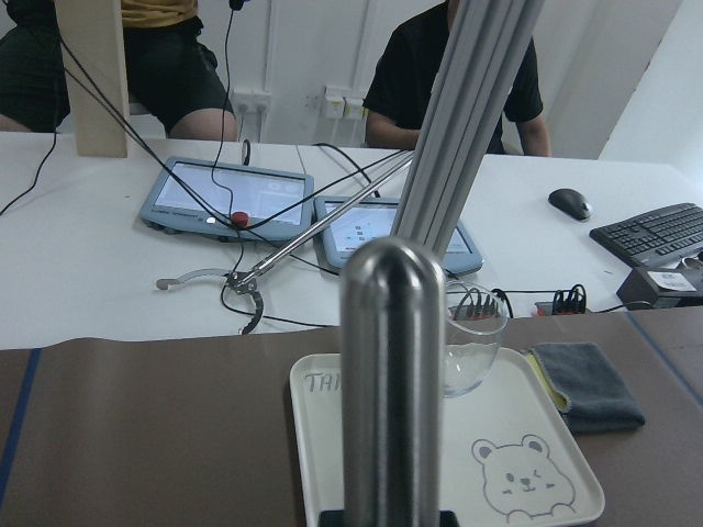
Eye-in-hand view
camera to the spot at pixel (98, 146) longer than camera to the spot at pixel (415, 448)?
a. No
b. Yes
b
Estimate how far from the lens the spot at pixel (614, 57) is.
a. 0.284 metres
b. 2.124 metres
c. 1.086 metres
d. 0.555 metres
b
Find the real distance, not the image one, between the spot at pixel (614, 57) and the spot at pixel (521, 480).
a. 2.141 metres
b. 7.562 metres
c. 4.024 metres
a
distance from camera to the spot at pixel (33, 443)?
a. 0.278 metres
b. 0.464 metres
b
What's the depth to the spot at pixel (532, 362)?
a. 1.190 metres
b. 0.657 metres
b
